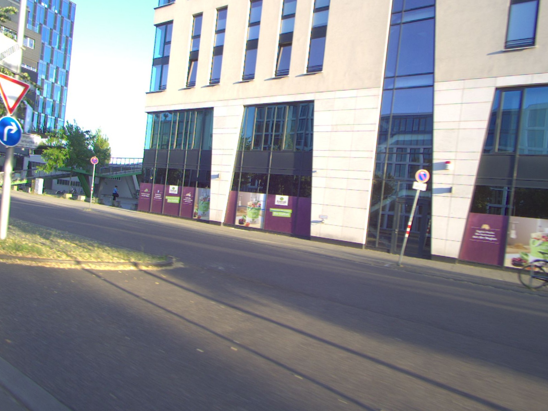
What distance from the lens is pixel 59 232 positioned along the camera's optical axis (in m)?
10.7

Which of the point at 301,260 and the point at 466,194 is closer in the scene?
the point at 301,260

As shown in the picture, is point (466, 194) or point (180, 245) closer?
point (180, 245)

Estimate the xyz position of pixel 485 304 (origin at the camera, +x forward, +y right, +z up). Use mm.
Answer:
(7542, 4655, -2100)

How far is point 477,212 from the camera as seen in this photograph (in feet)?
44.8

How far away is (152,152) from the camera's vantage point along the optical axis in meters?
23.4

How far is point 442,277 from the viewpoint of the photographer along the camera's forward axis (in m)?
10.4

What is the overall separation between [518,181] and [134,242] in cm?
1403

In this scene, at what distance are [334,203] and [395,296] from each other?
9.29m

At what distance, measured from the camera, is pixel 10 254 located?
6207 mm

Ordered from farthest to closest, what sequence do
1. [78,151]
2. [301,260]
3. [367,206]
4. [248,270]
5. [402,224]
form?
1. [78,151]
2. [402,224]
3. [367,206]
4. [301,260]
5. [248,270]

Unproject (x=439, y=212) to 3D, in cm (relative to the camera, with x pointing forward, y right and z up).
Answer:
(1416, 683, -27)

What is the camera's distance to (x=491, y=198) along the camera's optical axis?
528 inches

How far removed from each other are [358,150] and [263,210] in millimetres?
5892

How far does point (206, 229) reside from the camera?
16856 millimetres

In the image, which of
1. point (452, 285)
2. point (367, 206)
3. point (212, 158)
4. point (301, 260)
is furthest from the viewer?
point (212, 158)

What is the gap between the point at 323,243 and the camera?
1635cm

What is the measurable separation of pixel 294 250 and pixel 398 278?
4.53m

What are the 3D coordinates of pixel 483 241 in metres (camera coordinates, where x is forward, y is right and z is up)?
(13.49, 8.22, -1.36)

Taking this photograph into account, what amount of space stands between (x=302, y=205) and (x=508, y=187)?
28.4 feet

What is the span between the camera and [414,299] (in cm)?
718

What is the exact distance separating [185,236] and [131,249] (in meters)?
4.27

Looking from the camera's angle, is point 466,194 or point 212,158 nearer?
point 466,194
